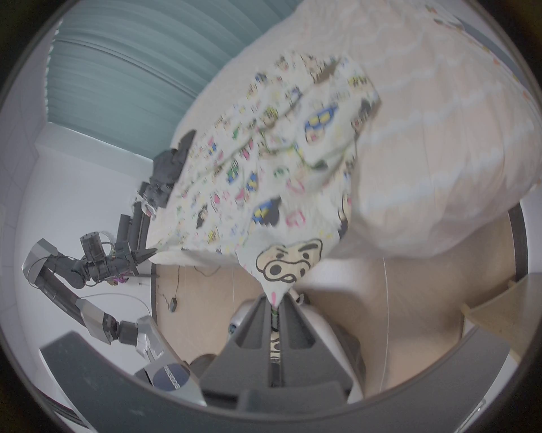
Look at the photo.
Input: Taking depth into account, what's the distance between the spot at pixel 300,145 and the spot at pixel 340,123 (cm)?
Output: 5.6
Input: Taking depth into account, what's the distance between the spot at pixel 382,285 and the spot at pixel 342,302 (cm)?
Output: 16.0
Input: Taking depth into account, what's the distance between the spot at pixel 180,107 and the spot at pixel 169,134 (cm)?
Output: 53.9
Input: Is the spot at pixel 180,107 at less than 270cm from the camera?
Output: yes
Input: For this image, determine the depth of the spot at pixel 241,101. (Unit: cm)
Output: 35.9
